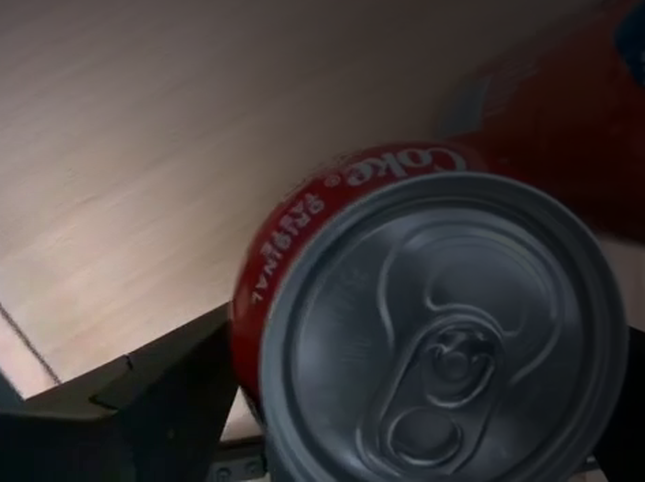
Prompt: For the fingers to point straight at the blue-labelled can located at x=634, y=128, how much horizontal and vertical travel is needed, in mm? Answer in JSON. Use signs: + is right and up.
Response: {"right_mm": 37, "up_mm": 47}

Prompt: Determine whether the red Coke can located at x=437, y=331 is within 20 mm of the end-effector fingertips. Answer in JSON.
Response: {"result": false}

